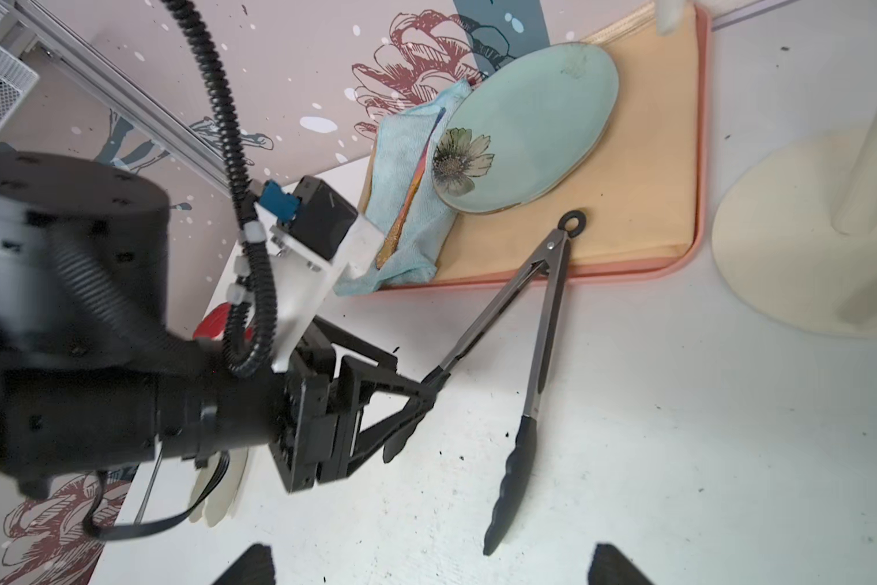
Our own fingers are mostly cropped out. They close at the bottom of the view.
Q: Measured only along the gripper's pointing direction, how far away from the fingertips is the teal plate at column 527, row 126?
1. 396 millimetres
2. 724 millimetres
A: 1
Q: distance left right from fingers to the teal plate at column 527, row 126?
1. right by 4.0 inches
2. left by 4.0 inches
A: 1
